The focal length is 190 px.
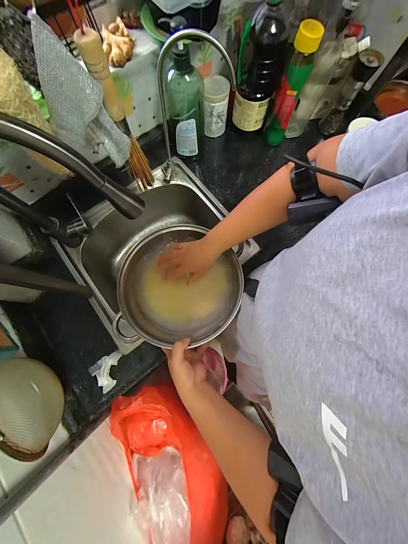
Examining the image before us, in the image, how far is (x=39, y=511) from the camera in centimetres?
28.5

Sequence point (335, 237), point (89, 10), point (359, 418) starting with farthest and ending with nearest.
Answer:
point (89, 10), point (335, 237), point (359, 418)

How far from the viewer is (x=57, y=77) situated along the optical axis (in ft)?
0.760

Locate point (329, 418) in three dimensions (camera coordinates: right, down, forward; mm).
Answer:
(97, 113, 147)

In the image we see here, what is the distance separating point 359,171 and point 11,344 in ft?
1.420

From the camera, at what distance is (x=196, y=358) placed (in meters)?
0.403

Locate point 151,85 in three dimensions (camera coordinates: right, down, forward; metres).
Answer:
(-0.131, -0.470, 0.482)

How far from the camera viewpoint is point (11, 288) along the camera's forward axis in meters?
0.441

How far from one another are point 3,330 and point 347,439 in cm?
33.6

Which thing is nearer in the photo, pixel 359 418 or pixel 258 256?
pixel 359 418

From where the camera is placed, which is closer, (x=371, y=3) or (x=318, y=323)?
(x=318, y=323)

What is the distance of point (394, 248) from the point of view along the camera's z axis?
15.3 cm

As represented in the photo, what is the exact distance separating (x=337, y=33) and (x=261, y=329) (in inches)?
26.32

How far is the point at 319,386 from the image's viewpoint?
0.156 meters

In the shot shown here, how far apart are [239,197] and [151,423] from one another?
665mm

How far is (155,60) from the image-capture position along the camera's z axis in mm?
443

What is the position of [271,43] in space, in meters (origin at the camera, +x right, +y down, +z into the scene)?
(0.150, -0.507, 0.423)

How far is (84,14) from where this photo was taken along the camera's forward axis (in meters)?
0.290

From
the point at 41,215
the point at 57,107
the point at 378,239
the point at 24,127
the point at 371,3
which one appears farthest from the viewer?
the point at 371,3

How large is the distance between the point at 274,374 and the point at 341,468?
0.074m

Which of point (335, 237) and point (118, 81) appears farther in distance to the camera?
point (118, 81)

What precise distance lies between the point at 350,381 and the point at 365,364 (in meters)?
0.017

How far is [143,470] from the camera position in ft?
1.498
